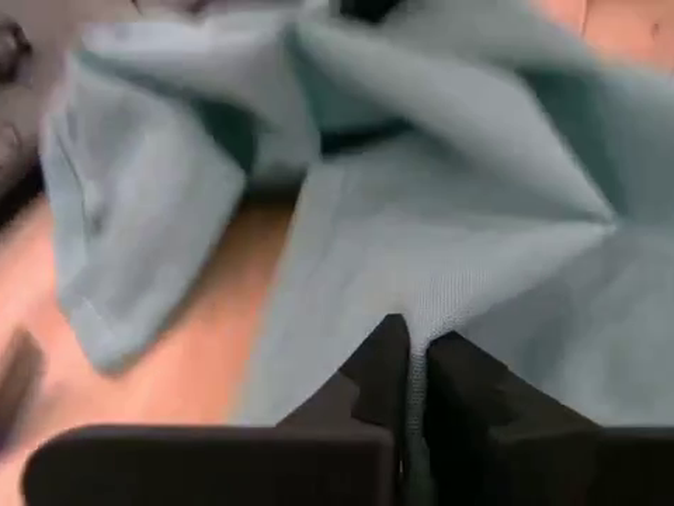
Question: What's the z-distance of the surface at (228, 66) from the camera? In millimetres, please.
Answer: 170

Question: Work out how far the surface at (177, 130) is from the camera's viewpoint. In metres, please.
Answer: 0.192

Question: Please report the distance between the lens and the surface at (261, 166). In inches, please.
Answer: 8.0

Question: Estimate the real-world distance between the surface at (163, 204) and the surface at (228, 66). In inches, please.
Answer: 2.5

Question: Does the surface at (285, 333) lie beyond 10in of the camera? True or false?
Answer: False.

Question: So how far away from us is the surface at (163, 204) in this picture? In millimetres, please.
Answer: 195

